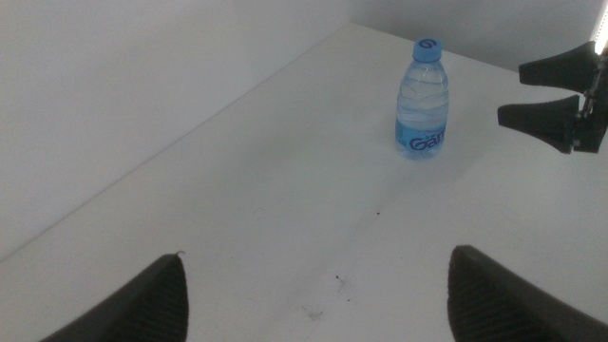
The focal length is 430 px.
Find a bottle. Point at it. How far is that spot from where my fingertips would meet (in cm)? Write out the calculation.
Where the fingertips would meet: pixel (319, 283), depth ≈ 11.9 cm
Bottle: pixel (423, 98), depth ≈ 50.7 cm
Ahead = object depth − fingertip depth = 50.7 − 11.9 = 38.8 cm
Right of the fingertips ≈ 13.5 cm
Down from the fingertips ≈ -11.6 cm
Straight-line distance = √(ahead² + right² + down²) = √(38.8² + 13.5² + (-11.6)²) = 42.7 cm
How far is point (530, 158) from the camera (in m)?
0.564
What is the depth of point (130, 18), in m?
0.553
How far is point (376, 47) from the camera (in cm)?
80.1
